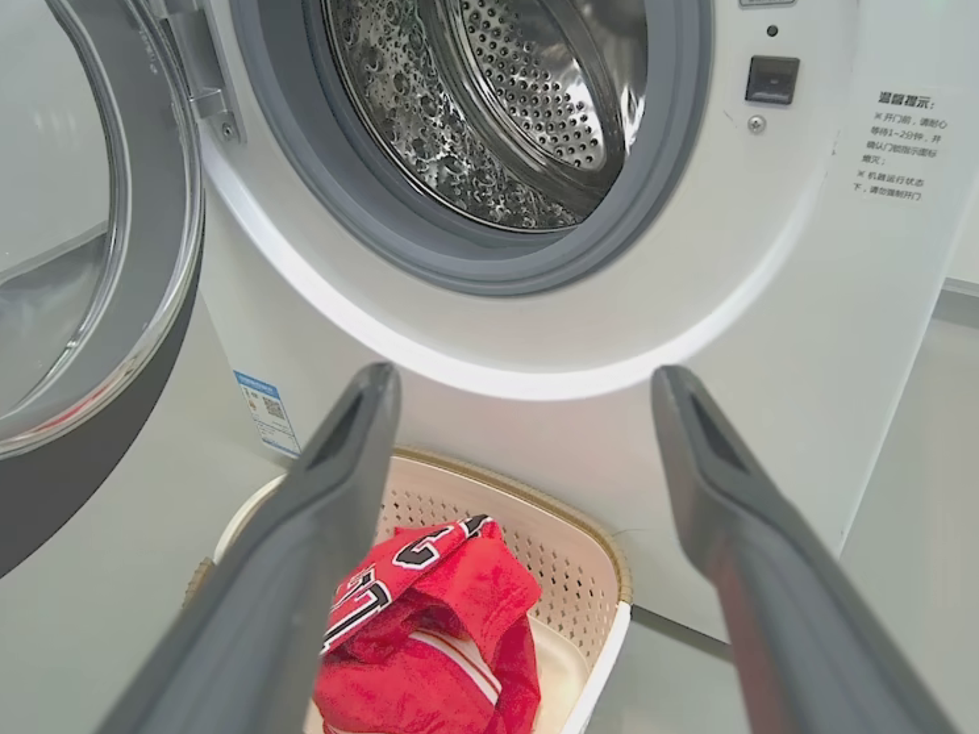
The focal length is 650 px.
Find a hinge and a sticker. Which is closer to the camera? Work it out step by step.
Hinge: pixel (182, 0), depth ~ 42.7 cm
Sticker: pixel (907, 129), depth ~ 26.1 cm
Comparison: 26.1 < 42.7
Answer: sticker
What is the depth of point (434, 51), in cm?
72.1
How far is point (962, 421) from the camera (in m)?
0.720
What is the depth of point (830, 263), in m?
0.305
